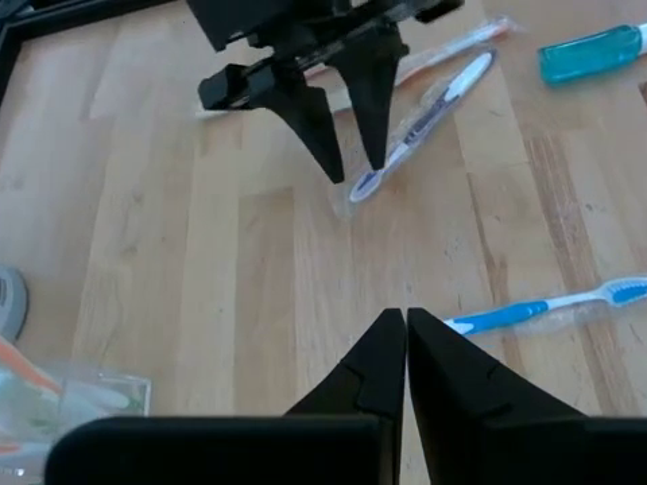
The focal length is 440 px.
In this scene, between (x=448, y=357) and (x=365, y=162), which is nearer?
(x=448, y=357)

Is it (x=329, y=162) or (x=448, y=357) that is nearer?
(x=448, y=357)

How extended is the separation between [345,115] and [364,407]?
0.35m

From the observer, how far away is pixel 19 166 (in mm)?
472

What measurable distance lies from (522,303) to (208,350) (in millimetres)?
224

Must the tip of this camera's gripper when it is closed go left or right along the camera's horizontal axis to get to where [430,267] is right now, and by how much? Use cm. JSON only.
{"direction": "right", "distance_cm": 5.7}

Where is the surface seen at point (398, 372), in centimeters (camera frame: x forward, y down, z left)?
(7.0, 2.1, -1.2)

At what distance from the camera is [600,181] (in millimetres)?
295

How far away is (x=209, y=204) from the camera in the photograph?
38.4 centimetres

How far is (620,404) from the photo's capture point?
0.781ft

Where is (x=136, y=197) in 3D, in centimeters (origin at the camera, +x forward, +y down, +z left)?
(41.0, -4.1, 16.8)

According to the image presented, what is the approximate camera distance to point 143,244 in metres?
0.39

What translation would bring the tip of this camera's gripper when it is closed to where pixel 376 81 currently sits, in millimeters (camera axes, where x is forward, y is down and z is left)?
(161, -120, -14)

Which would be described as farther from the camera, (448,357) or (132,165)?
(132,165)

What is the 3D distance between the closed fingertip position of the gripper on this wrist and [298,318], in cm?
21.6

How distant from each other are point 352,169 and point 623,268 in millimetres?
209

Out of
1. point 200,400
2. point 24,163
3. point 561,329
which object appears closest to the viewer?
point 561,329

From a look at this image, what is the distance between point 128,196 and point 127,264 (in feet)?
0.23

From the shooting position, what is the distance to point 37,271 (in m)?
0.41

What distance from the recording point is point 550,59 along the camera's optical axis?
33.1 centimetres

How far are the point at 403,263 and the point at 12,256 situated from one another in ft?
1.18

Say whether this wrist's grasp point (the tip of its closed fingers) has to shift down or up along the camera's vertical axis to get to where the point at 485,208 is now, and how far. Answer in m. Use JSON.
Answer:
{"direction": "up", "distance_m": 0.045}

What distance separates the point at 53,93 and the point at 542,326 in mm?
544

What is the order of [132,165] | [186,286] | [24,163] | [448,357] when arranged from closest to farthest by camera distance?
[448,357] < [186,286] < [132,165] < [24,163]

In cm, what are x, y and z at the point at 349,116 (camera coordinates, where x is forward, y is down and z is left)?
(38.1, -11.0, -2.4)

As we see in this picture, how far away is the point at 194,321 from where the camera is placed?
0.34 meters

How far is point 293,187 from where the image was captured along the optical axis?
0.37m
